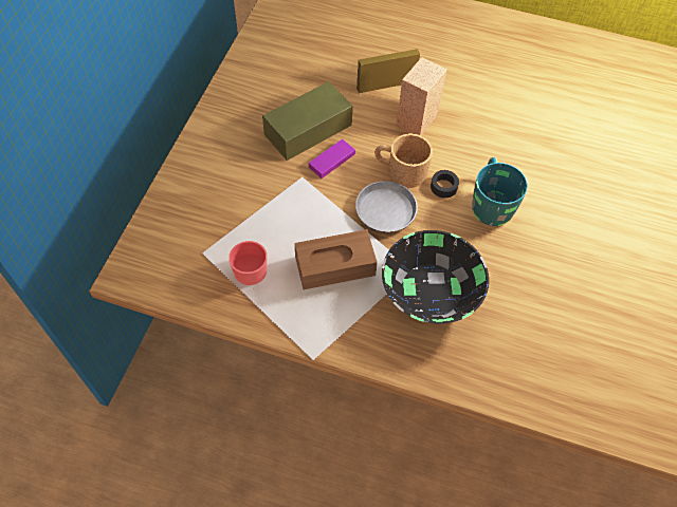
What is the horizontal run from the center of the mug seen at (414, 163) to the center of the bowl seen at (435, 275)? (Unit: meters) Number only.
0.25
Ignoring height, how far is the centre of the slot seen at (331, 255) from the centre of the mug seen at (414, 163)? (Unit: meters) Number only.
0.25
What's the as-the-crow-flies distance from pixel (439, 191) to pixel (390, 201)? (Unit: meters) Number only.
0.09
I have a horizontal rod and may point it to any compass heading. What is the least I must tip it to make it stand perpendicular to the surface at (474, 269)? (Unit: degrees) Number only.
34
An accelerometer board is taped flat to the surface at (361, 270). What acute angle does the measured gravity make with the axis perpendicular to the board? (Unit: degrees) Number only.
89
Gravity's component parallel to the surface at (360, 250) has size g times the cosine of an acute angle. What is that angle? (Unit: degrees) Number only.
90
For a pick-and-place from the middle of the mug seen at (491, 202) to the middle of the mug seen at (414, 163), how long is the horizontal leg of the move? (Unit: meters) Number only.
0.16
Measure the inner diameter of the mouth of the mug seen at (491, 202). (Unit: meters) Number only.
0.08
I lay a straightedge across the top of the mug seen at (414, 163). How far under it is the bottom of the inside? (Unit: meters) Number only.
0.06
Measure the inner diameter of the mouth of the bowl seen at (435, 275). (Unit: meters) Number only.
0.16
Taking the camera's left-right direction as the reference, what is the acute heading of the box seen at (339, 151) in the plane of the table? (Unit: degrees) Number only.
43
